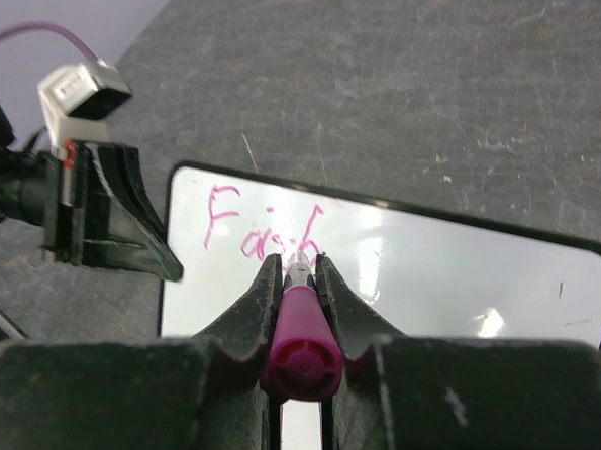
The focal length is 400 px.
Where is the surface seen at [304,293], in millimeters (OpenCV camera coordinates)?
(1, 19, 108)

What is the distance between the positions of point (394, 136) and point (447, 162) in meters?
0.07

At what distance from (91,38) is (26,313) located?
19.29 inches

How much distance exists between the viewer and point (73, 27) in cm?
66.6

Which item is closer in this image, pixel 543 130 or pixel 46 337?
pixel 543 130

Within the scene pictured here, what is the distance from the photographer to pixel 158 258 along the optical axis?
12.54 inches

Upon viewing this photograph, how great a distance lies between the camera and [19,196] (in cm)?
31.7

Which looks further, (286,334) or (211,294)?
(211,294)

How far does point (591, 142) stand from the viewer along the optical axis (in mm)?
354

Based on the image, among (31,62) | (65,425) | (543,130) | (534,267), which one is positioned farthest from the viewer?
(31,62)

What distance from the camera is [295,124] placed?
48.0 cm

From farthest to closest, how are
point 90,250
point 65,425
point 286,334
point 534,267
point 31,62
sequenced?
point 31,62 > point 90,250 > point 534,267 > point 286,334 > point 65,425

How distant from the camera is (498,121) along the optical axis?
395 millimetres

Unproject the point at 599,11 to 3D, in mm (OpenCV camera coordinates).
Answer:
(325, -232, 417)

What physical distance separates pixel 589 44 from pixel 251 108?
1.271 ft

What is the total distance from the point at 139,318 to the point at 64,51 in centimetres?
51.8

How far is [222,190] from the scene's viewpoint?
292 millimetres

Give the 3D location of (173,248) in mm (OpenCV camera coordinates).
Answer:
(-103, 19, 322)

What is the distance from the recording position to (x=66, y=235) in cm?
31.1

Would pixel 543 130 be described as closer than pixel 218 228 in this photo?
No

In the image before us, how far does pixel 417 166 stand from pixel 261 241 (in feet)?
0.67

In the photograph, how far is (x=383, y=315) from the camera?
0.24m

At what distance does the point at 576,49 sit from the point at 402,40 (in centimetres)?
18.9
